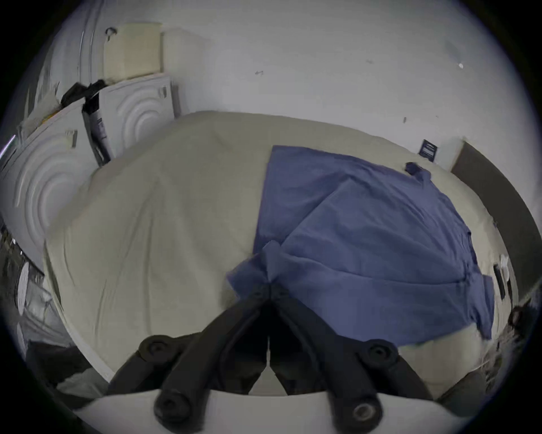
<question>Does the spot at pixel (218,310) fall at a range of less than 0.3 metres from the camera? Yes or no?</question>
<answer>yes</answer>
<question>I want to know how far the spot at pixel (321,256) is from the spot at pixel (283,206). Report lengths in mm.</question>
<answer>98 millimetres</answer>
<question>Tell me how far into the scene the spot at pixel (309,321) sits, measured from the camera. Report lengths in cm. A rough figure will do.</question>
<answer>6 centimetres</answer>
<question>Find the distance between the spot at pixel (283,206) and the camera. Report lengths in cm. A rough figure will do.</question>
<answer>24 centimetres</answer>
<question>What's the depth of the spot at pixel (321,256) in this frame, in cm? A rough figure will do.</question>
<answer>18 centimetres</answer>
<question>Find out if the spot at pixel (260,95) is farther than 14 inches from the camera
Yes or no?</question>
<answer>yes</answer>
